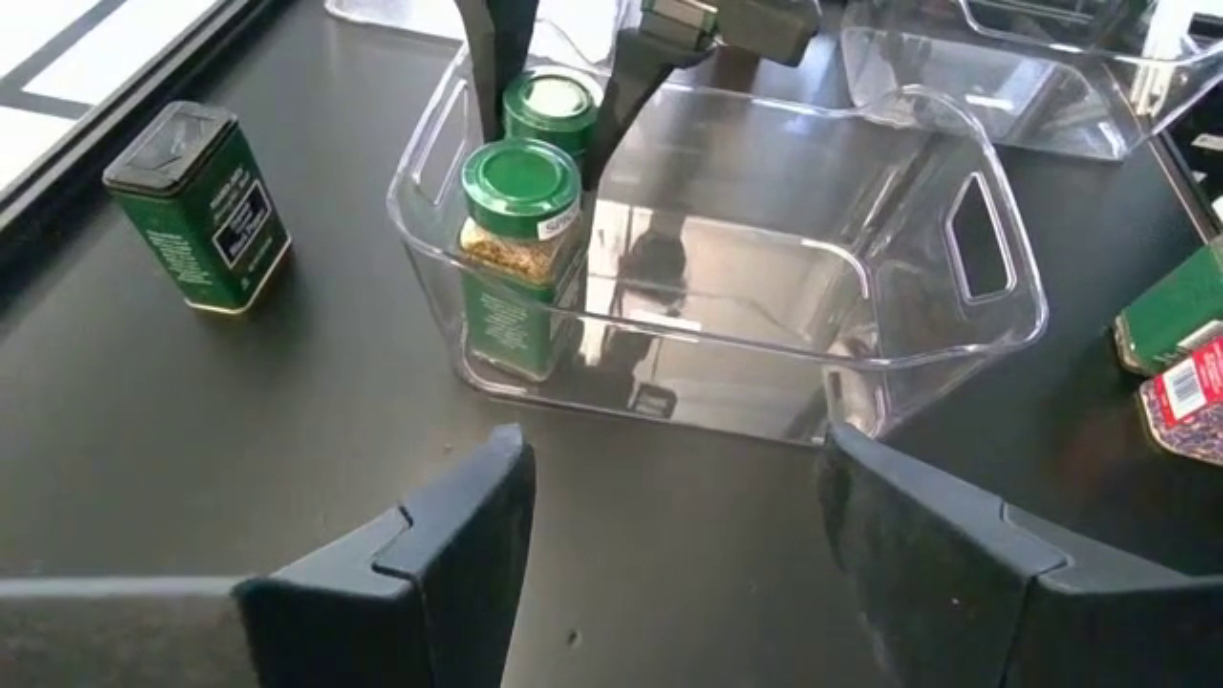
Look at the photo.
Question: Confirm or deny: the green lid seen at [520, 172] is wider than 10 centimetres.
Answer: no

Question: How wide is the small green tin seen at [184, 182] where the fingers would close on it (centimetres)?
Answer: 5.8

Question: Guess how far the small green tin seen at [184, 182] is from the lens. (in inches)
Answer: 10.1

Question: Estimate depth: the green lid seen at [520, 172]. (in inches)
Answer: 9.2

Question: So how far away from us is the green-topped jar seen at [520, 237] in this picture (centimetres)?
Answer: 23.2

